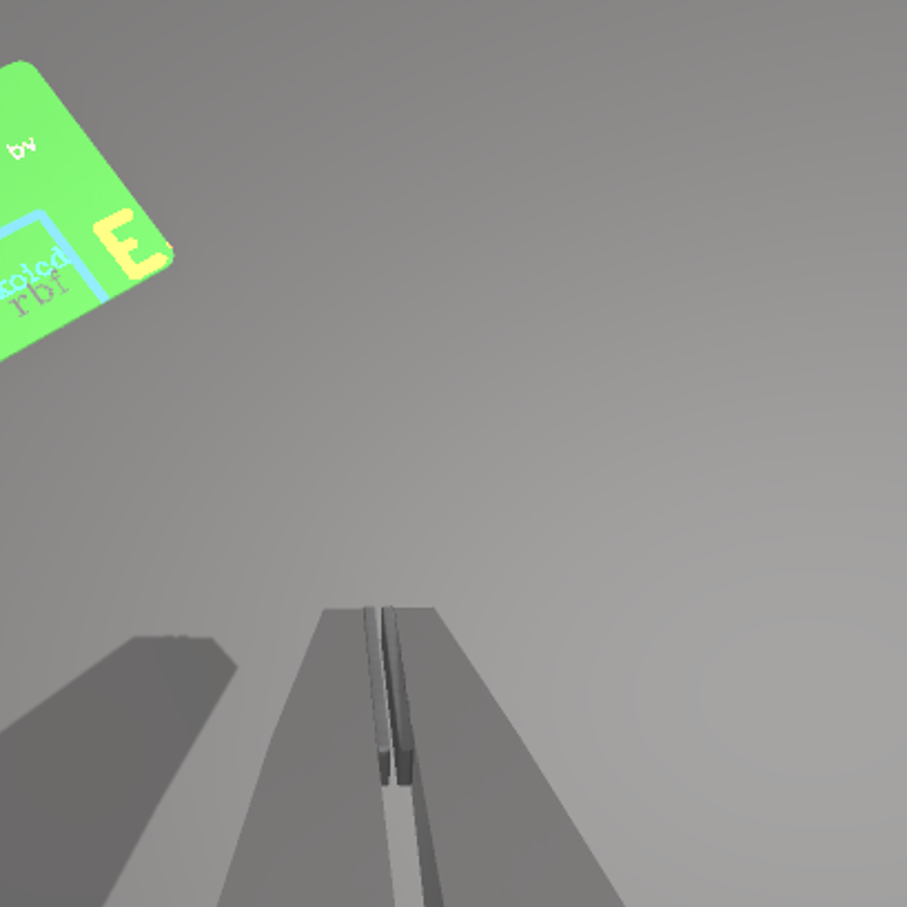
The point at <874, 599> is to the right of the end effector, true?
Yep.

how far r the fingers from the point at <136, 293>
approx 3.5 inches

Could you tell me how far to the left or right the point at <426, 400> is from the fingers?
0.6 inches to the right, more or less.

How far does the hand have to reach forward to get level with the point at <426, 400>?
2.6 inches or so.

